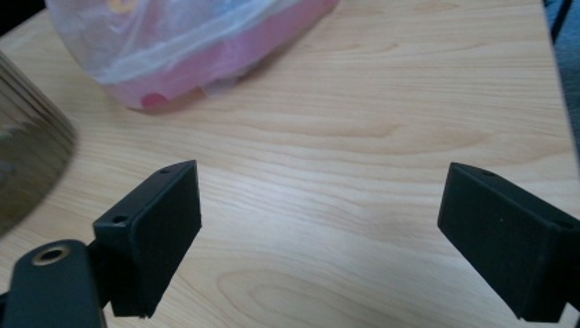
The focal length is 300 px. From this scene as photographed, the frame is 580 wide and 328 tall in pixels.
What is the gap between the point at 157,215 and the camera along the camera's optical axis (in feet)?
0.239

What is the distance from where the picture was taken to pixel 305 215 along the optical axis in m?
0.176

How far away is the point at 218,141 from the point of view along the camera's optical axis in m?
0.233

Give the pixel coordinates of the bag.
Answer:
(192, 40)

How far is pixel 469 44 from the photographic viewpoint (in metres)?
0.236

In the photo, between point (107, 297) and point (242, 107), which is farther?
point (242, 107)

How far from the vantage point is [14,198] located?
0.225 m

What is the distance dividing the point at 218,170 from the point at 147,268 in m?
0.149

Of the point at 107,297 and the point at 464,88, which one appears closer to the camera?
the point at 107,297

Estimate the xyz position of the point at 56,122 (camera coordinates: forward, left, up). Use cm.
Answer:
(26.3, 20.8, 3.7)

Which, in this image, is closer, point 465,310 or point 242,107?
point 465,310

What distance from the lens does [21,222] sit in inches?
8.96

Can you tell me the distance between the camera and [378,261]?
15.0 centimetres

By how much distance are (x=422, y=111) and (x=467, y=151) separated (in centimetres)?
4.2

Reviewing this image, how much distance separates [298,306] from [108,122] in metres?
0.253

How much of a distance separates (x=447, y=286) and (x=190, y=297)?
130 mm

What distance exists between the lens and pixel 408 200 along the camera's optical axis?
167 millimetres

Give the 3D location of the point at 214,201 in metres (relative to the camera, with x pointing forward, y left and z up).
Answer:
(0.197, 0.050, -0.025)
